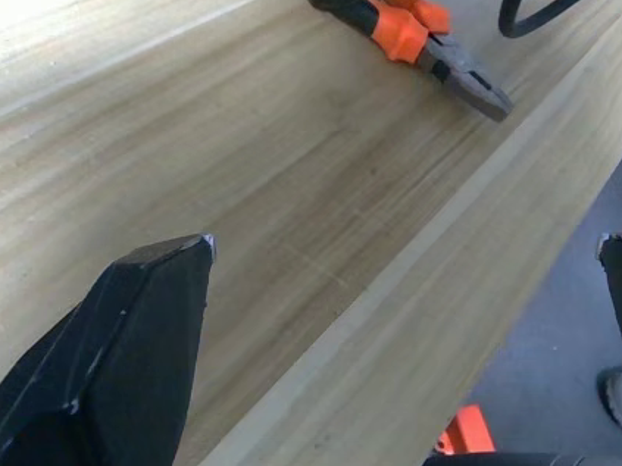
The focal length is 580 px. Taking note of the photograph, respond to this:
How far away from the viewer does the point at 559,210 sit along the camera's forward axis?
26.7 cm

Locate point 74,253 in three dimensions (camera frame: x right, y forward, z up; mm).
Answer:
(-77, 197, -7)

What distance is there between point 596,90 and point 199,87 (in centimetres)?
22.9

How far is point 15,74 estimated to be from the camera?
0.730 feet

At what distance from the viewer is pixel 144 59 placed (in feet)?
0.794

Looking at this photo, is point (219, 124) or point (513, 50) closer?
point (219, 124)

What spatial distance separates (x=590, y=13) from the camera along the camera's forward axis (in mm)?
364

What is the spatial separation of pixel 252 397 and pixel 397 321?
61 millimetres

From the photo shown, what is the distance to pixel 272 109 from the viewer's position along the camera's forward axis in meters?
0.248

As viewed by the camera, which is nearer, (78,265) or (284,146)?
(78,265)

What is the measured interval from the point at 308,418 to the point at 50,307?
0.289 ft

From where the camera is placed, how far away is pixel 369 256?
0.227m

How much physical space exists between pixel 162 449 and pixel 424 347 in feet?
0.481

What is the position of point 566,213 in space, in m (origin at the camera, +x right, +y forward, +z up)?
(0.122, 0.267, 0.009)

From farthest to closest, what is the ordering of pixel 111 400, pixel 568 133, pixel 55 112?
1. pixel 568 133
2. pixel 55 112
3. pixel 111 400

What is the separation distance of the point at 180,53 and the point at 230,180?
66 mm

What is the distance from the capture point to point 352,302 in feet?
0.708

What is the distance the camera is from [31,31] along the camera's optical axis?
23.4 cm

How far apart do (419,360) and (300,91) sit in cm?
12.7

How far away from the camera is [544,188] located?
0.891ft

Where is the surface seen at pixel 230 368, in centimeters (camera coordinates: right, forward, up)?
(-2.6, 19.3, -4.4)

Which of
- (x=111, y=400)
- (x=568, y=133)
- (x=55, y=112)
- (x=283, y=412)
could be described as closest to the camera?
(x=111, y=400)

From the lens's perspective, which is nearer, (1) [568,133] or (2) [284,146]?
(2) [284,146]
